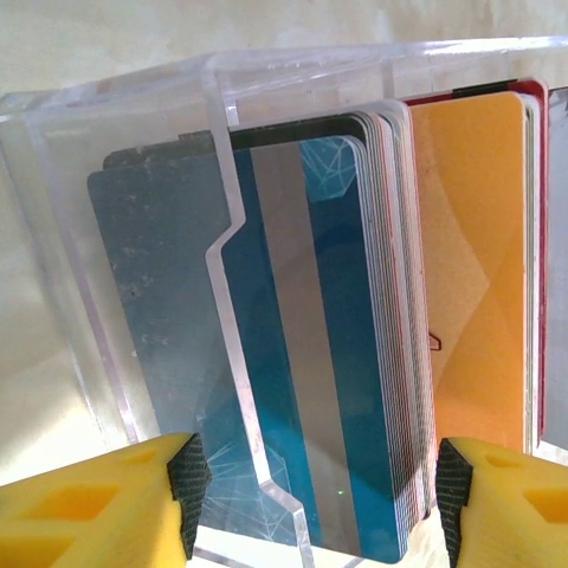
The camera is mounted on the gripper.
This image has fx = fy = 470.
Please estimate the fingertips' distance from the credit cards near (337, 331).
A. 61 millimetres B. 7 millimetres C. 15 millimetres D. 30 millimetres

D. 30 millimetres

